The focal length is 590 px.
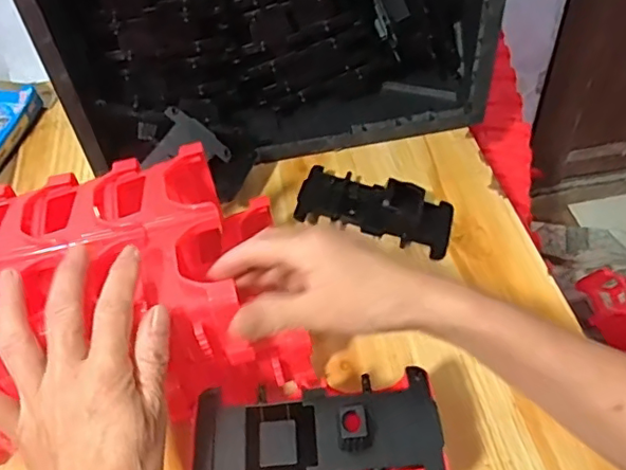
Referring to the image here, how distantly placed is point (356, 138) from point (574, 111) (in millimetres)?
700

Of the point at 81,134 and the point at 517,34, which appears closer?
the point at 81,134

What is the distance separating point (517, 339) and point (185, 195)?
0.891ft

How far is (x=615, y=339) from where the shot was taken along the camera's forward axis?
1016 mm

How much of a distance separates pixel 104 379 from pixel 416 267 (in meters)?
0.184

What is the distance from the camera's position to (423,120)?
0.665 meters

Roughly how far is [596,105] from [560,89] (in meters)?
0.116

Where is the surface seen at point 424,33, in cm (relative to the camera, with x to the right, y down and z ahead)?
(12.0, -21.7, 63.5)

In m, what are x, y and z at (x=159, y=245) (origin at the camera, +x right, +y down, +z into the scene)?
(-0.100, 0.007, 0.384)

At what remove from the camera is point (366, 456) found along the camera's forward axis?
1.148 feet

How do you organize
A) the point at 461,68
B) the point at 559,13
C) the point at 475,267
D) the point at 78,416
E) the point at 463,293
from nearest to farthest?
the point at 78,416, the point at 463,293, the point at 475,267, the point at 461,68, the point at 559,13

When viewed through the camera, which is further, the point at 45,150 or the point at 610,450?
the point at 45,150

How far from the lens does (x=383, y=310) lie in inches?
13.38

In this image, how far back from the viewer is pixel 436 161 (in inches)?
25.05

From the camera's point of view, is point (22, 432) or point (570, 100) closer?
point (22, 432)

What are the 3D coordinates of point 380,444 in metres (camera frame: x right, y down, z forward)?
(0.040, 0.125, 0.354)

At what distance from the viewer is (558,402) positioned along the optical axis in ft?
1.125

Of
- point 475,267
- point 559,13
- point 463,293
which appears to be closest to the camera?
point 463,293

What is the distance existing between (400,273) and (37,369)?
20.8cm

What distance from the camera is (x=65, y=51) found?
601 mm

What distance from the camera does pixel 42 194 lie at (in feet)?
1.388

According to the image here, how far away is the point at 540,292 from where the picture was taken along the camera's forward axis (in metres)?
0.512

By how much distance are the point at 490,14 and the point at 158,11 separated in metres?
0.321
